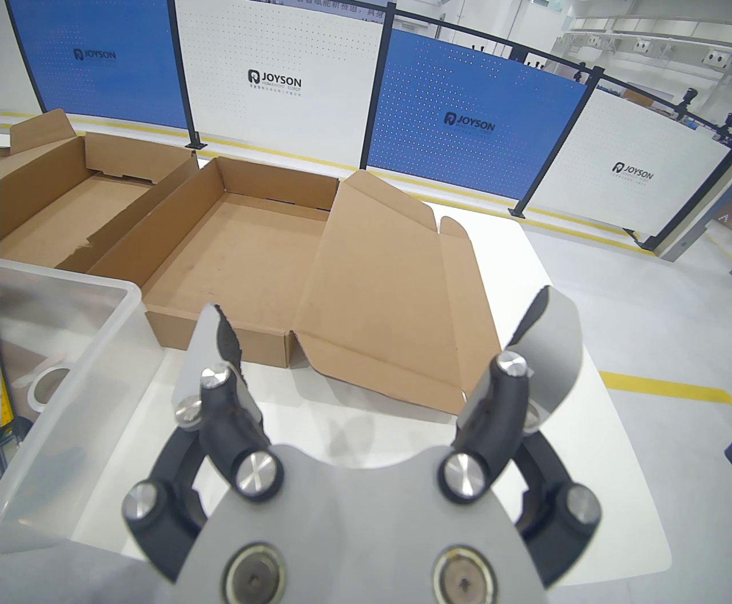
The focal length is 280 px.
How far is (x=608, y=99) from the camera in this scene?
1.76 metres

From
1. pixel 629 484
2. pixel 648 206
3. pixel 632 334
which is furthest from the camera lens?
pixel 648 206

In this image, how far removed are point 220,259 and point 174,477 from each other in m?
0.36

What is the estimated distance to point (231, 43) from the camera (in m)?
1.80

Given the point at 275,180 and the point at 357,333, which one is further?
the point at 275,180

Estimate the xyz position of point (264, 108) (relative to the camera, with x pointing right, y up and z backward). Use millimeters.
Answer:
(-785, 1437, -2095)

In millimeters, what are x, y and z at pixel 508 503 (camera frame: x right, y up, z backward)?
(133, -196, -241)

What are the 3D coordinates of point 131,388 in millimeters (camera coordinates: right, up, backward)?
(-212, -89, -238)

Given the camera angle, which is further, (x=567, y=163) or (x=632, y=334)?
(x=567, y=163)

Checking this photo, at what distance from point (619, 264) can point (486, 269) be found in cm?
246.1

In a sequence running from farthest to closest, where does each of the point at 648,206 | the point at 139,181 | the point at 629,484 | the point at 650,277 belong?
the point at 648,206 > the point at 650,277 > the point at 139,181 > the point at 629,484

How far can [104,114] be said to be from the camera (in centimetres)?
221.1

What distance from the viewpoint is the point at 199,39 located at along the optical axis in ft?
5.87

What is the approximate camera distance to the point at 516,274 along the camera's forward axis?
486 millimetres

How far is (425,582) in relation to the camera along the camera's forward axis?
0.04 metres

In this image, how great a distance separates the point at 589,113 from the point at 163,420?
2.79 meters

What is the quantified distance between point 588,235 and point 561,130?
3.140 feet

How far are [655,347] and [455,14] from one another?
9.020 feet

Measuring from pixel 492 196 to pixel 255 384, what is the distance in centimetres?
268.0

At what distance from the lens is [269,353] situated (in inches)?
10.83

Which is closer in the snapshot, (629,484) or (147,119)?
(629,484)

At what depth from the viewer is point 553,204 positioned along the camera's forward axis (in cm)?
236.7

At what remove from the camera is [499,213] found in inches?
92.73
